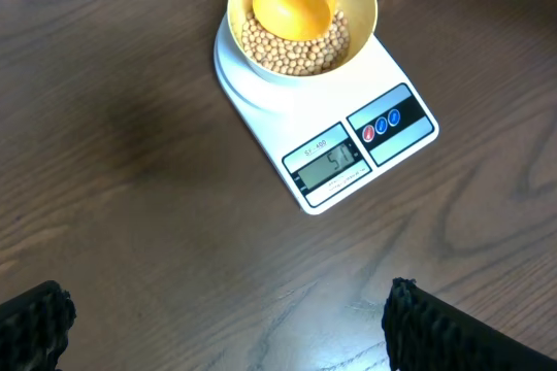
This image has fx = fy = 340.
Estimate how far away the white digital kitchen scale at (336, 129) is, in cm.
33.3
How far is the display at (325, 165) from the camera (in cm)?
32.8
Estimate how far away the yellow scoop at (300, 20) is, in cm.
28.7
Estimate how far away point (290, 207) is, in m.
0.32
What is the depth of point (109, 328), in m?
0.31
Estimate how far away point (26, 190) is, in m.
0.34
